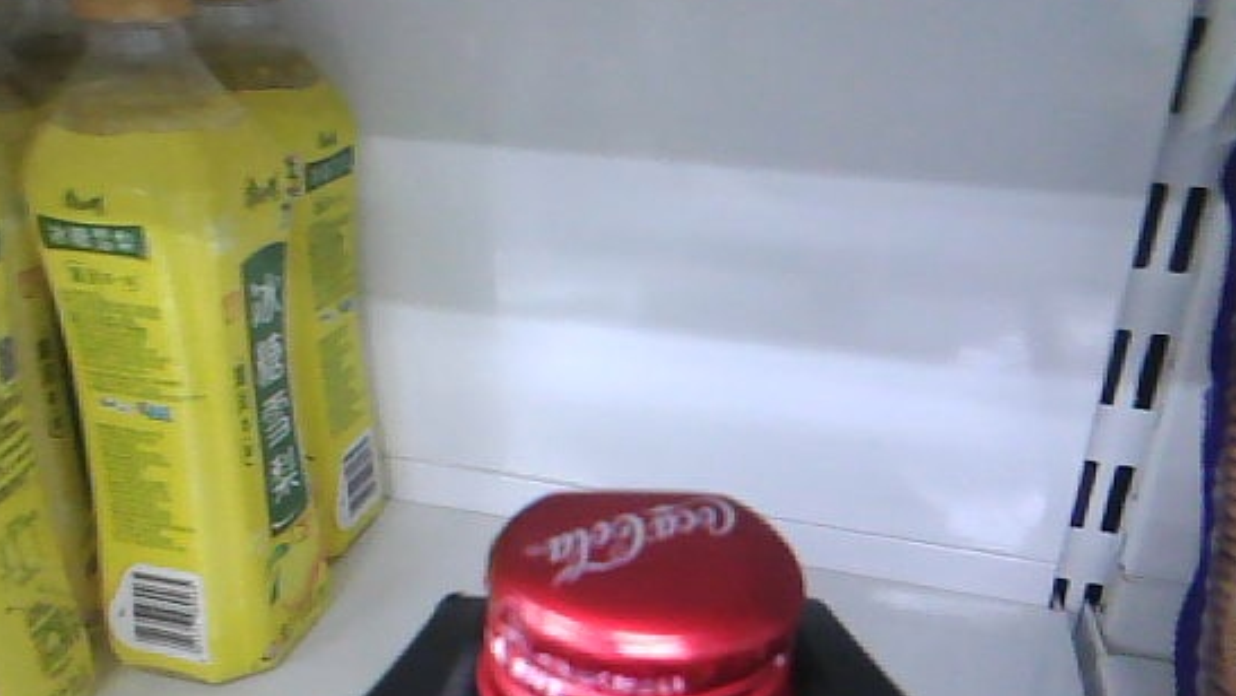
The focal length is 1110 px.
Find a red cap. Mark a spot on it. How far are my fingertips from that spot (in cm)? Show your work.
Where the fingertips would meet: at (635, 678), depth ≈ 12.0 cm
Red cap: at (645, 606), depth ≈ 8.7 cm
Forward = object depth − fingertip depth = 8.7 − 12.0 = -3.3 cm
Right of the fingertips ≈ 0.1 cm
Down from the fingertips ≈ -1.4 cm
Straight-line distance = √(forward² + right² + down²) = √((-3.3)² + 0.1² + (-1.4)²) = 3.6 cm
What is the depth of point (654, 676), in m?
0.08
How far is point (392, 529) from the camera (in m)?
0.45
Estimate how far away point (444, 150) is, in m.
0.40
